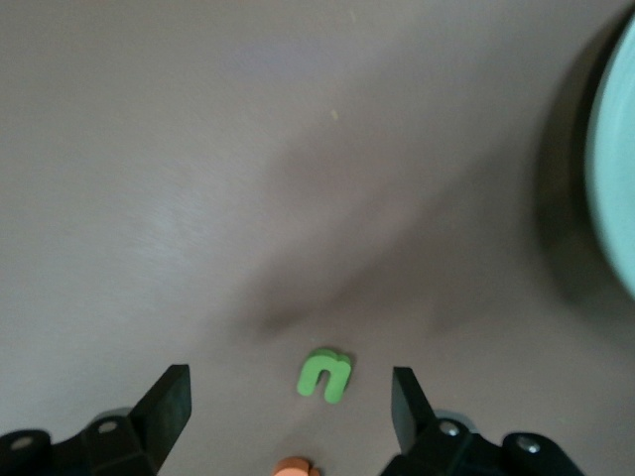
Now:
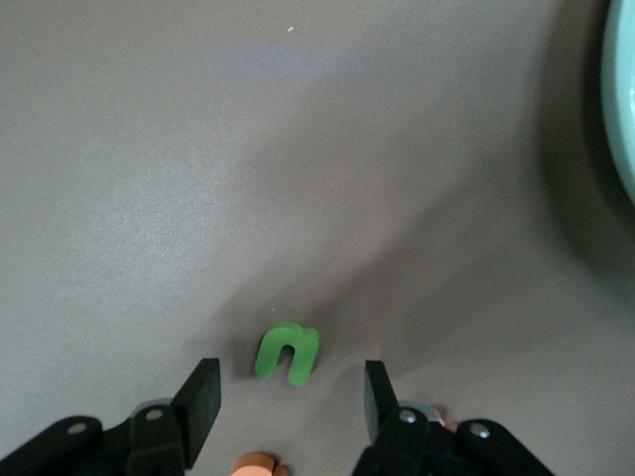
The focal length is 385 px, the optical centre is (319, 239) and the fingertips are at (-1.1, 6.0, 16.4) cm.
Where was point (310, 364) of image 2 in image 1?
[342, 385]
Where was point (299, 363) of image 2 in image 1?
[333, 384]
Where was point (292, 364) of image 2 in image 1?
[328, 385]
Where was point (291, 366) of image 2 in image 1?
[327, 386]
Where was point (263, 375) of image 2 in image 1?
[303, 393]
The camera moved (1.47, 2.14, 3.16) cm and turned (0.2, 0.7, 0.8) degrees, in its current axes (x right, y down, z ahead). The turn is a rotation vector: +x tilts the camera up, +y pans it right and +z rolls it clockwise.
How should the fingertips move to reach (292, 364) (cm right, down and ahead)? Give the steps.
Same point in image 1: (328, 385)
Lens distortion: small
Corrected for the turn = (328, 385) rotated by (-0.2, -0.7, -0.8) degrees = (325, 386)
Parallax in x = 325 - 292 = 33 px
Pixels from centre = 325 - 319 = 6 px
Depth = (focal length * move right - pixels from centre * move ahead) / parallax = (385 * 1.47 - 6 * 3.16) / 33 = (565.95 - 18.96) / 33 = 546.99 / 33 = 16.6 cm
Right of the camera = (x - centre x) * depth / focal length = (292 - 319) * 16.6 / 385 = -1.2 cm
Down from the camera = (y - centre y) * depth / focal length = (364 - 239) * 16.6 / 385 = 5.4 cm
Offset = (right, down, depth) - fingertips = (-1.2, 5.4, 16.6) - (-1.1, 6.0, 16.4) = (-0.1, -0.6, 0.2) cm
Between the fingers? yes
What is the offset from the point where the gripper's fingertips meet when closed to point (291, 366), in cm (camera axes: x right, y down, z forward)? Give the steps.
Same point in image 1: (327, 386)
Lens distortion: small
Corrected for the turn = (327, 386) rotated by (-0.2, -0.7, -0.8) degrees = (324, 387)
Parallax in x = 324 - 291 = 33 px
Pixels from centre = 324 - 319 = 5 px
Depth = (focal length * move right - pixels from centre * move ahead) / parallax = (385 * 1.47 - 5 * 3.16) / 33 = (565.95 - 15.8) / 33 = 550.15 / 33 = 16.7 cm
Right of the camera = (x - centre x) * depth / focal length = (291 - 319) * 16.7 / 385 = -1.2 cm
Down from the camera = (y - centre y) * depth / focal length = (366 - 239) * 16.7 / 385 = 5.5 cm
Offset = (right, down, depth) - fingertips = (-1.2, 5.5, 16.7) - (-1.1, 6.0, 16.4) = (-0.1, -0.5, 0.3) cm
Between the fingers? yes
